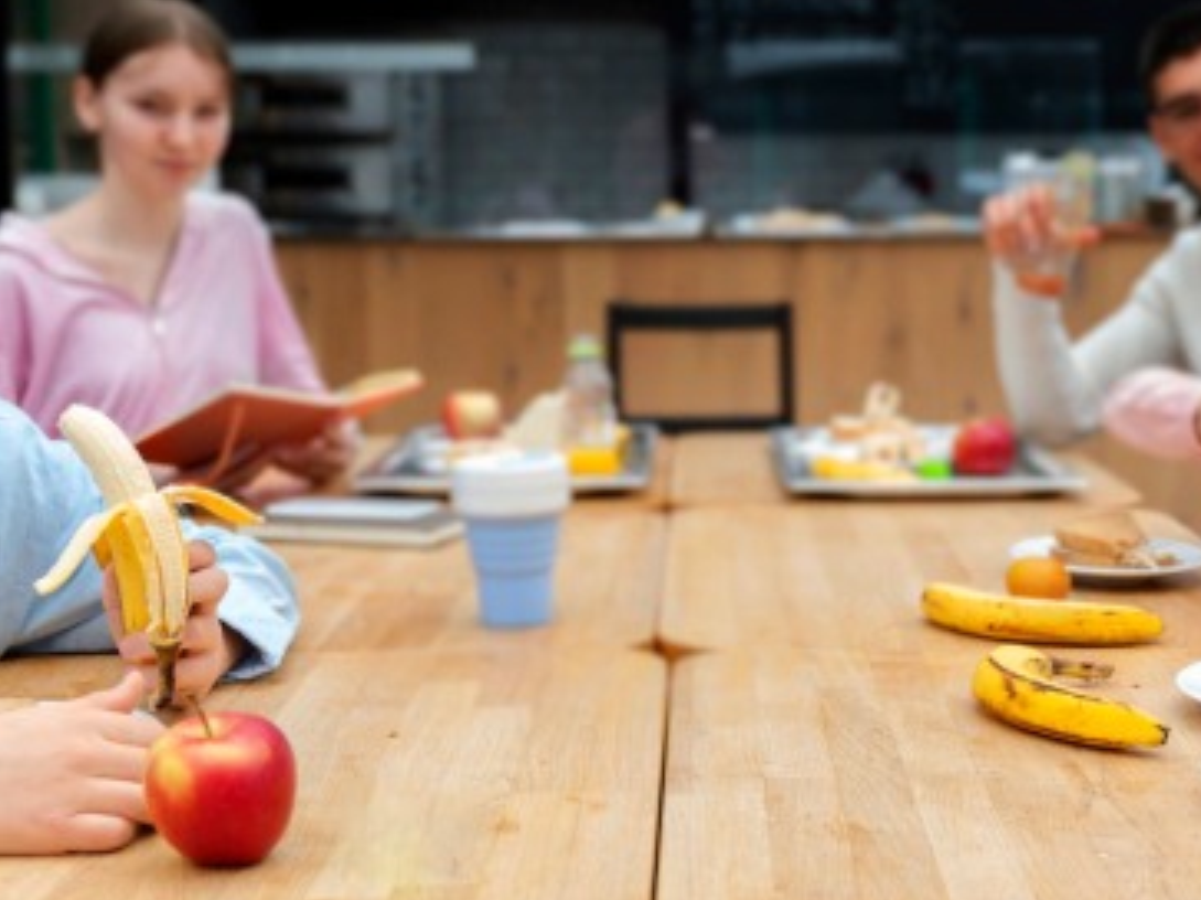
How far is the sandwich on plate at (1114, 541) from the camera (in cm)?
189.4
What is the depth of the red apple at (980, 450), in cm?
254.1
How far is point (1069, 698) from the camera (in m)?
1.335
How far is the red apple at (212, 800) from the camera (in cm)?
108.7
